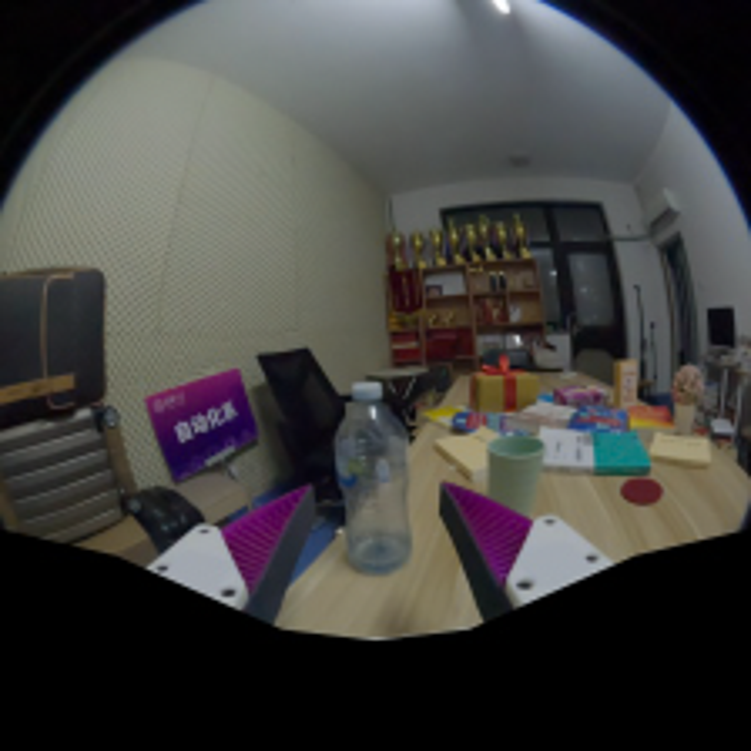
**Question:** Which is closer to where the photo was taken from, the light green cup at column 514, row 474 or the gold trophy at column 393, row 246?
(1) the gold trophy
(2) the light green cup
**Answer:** (2)

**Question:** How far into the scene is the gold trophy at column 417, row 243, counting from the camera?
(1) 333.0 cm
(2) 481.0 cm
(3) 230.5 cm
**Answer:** (1)

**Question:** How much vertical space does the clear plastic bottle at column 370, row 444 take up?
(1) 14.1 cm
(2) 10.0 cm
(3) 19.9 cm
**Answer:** (3)

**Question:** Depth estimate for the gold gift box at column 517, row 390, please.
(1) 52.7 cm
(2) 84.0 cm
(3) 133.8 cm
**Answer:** (2)

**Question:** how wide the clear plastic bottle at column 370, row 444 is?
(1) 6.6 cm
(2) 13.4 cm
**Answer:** (1)

